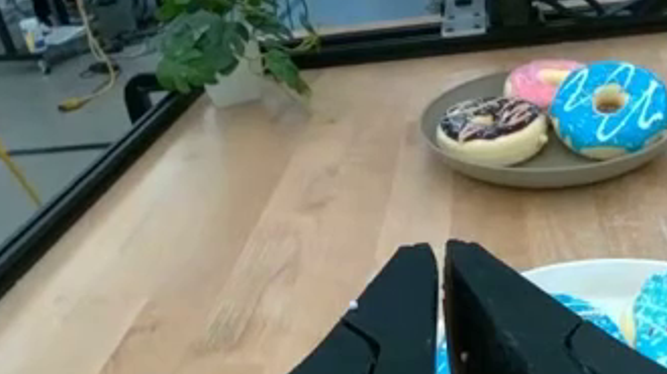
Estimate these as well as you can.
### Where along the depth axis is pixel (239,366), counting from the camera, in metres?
around 0.360 m

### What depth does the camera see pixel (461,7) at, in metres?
around 0.806 m

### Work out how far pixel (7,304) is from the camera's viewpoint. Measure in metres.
around 0.456 m

